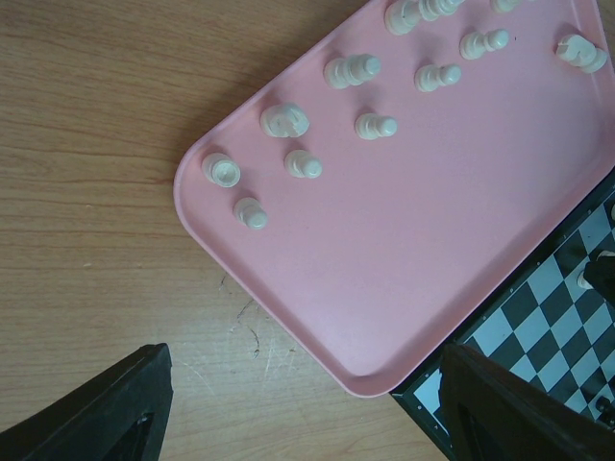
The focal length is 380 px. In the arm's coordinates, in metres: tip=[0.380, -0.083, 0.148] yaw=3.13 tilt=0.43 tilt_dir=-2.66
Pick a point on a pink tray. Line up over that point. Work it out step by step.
Pink tray: at (377, 254)
Going straight down, the gripper lands at: (219, 244)
Error right in the picture ≈ 0.105 m
Error up in the picture ≈ -0.018 m
Picture right, in the arm's axes = (cos(yaw), sin(yaw)) = (cos(3.13), sin(3.13)) = (-1.000, 0.012)
Picture up, in the arm's axes = (-sin(yaw), cos(yaw)) = (-0.012, -1.000)
Move = error right * picture right + error up * picture up = 0.105 * (-1.000, 0.012) + (-0.018) * (-0.012, -1.000) = (-0.105, 0.019) m
Goal = tip + move = (0.380, -0.083) + (-0.105, 0.019) = (0.275, -0.064) m
Length of the move = sqrt((-0.105)^2 + 0.019^2) = 0.107 m
Already lined up (within 0.02 m)? 0.107 >= 0.02, so no
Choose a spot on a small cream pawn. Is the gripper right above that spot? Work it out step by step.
Small cream pawn: at (477, 43)
Going straight down, the gripper lands at: (219, 244)
Error right in the picture ≈ 0.164 m
Error up in the picture ≈ 0.116 m
Picture right, in the arm's axes = (cos(yaw), sin(yaw)) = (cos(3.13), sin(3.13)) = (-1.000, 0.012)
Picture up, in the arm's axes = (-sin(yaw), cos(yaw)) = (-0.012, -1.000)
Move = error right * picture right + error up * picture up = 0.164 * (-1.000, 0.012) + 0.116 * (-0.012, -1.000) = (-0.165, -0.114) m
Goal = tip + move = (0.380, -0.083) + (-0.165, -0.114) = (0.215, -0.197) m
Length of the move = sqrt((-0.165)^2 + (-0.114)^2) = 0.201 m
Lined up (within 0.02 m)? 0.201 >= 0.02, so no
